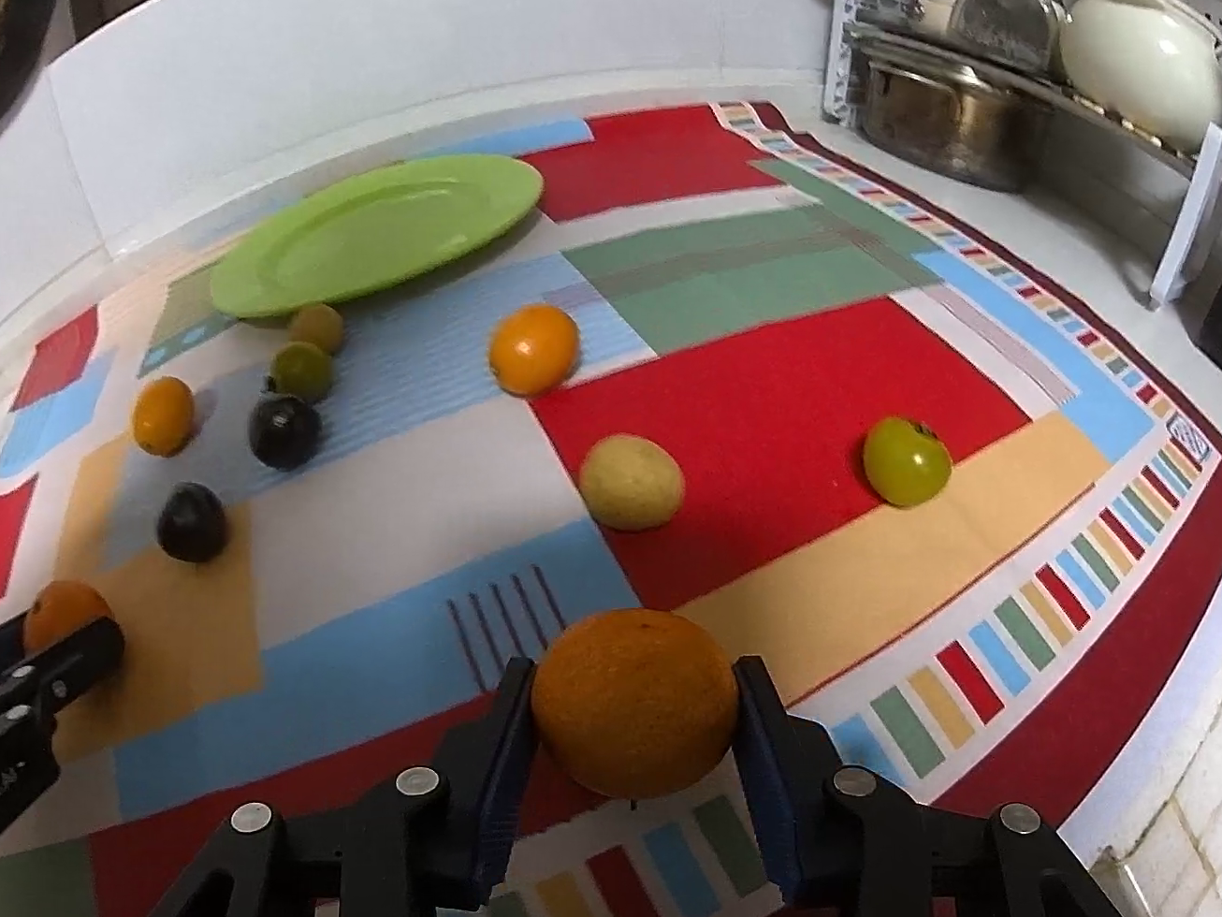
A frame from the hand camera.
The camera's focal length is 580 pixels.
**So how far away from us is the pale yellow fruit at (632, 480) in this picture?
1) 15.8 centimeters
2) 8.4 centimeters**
1

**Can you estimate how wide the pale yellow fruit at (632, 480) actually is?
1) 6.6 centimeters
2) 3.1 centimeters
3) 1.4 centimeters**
2

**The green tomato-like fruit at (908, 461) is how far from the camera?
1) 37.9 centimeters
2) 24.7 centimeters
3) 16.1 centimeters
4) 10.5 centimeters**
3

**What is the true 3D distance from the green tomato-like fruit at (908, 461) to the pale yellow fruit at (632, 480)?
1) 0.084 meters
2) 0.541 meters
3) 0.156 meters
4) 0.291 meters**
1

